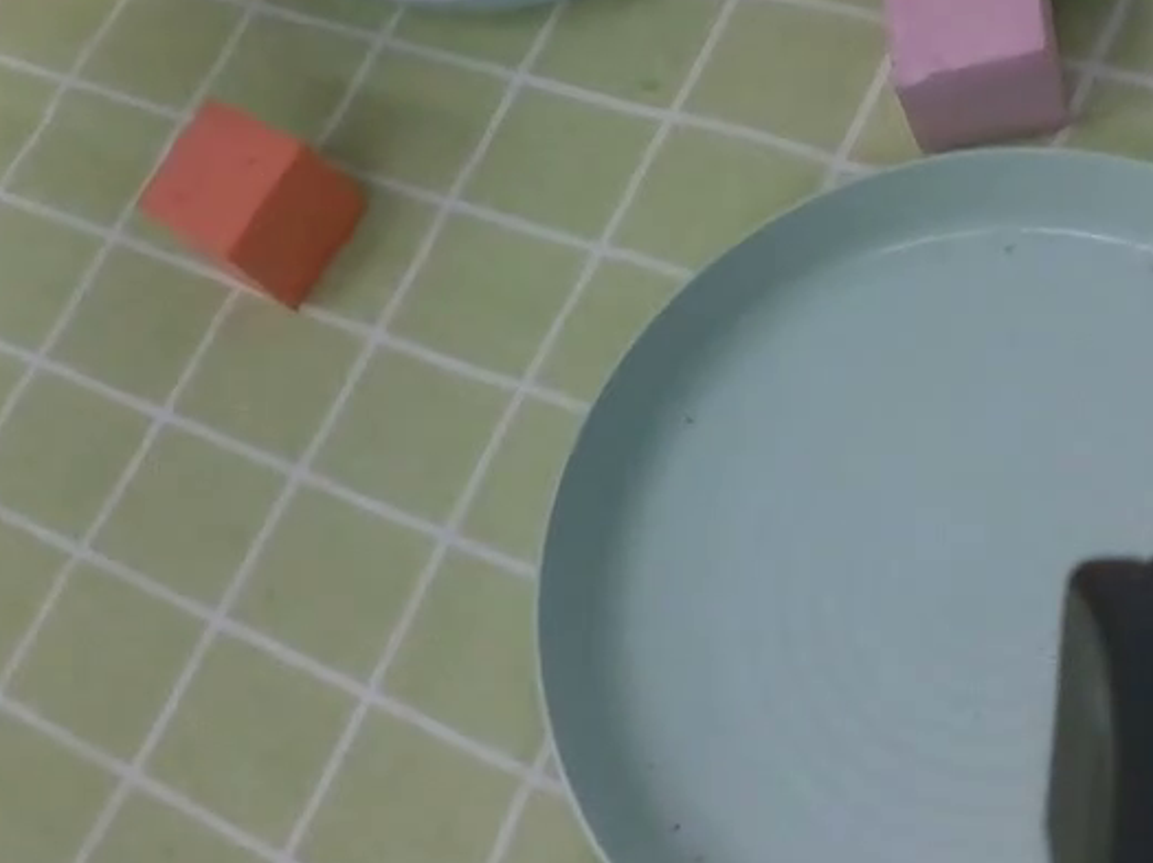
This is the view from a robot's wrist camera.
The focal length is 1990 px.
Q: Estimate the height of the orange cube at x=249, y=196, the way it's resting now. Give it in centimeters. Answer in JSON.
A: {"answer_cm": 3.5}
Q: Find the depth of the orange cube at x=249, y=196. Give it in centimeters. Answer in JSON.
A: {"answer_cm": 49.2}
